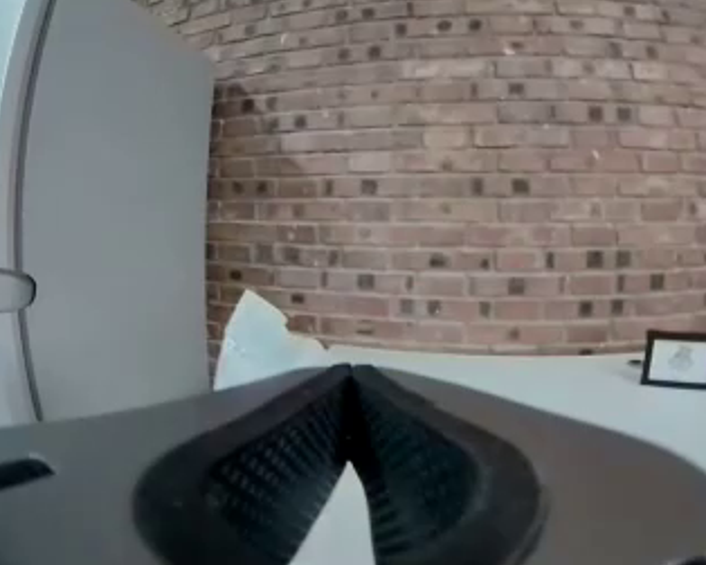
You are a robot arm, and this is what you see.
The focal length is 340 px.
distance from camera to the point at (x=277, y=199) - 0.86 meters
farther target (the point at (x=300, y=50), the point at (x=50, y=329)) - The point at (x=300, y=50)
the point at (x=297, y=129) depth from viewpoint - 0.81 meters
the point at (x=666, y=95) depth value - 0.59 meters
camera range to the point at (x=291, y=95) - 0.80 meters
